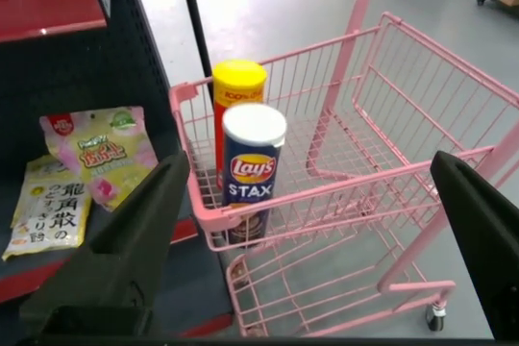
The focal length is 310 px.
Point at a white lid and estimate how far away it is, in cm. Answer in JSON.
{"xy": [254, 123], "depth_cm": 31.4}
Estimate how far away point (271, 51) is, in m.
2.237
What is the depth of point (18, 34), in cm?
30.0
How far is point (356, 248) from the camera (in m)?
1.116
